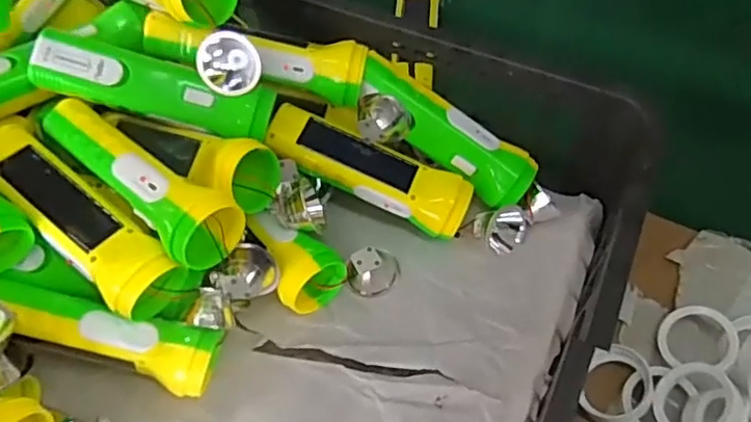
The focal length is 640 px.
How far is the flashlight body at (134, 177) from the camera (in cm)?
42.2
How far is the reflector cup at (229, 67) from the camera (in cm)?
46.1
